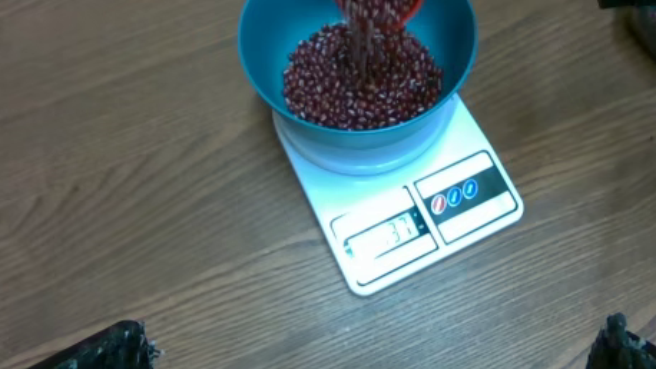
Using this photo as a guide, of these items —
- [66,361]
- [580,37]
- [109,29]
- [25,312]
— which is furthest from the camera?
[109,29]

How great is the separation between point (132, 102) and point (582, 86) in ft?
1.358

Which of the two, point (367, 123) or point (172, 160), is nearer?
point (367, 123)

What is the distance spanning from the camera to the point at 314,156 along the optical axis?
0.361 meters

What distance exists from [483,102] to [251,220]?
229mm

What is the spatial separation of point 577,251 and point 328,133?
0.223 m

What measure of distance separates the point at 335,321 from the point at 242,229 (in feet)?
0.348

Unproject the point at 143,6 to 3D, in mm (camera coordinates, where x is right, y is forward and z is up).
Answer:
(-183, 486, 179)

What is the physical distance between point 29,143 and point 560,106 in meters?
0.475

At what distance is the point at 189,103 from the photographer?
43.8 centimetres

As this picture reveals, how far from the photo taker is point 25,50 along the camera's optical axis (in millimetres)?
477

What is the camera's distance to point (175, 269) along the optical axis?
381mm

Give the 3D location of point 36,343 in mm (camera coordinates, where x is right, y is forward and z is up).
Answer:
(-217, 371, -120)

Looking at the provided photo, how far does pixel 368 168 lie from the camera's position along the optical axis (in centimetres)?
35.7

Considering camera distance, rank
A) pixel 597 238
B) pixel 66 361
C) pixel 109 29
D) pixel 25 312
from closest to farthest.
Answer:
pixel 66 361 < pixel 597 238 < pixel 25 312 < pixel 109 29

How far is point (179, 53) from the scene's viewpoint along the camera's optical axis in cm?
46.0

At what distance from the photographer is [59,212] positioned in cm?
41.0

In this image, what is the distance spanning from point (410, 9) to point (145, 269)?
280 millimetres

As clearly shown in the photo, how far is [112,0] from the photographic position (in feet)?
1.617

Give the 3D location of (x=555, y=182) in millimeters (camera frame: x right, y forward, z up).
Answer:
(192, 376, 2)

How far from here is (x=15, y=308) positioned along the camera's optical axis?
0.382 m

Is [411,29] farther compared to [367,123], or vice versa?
[411,29]

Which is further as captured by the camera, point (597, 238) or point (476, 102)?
point (476, 102)
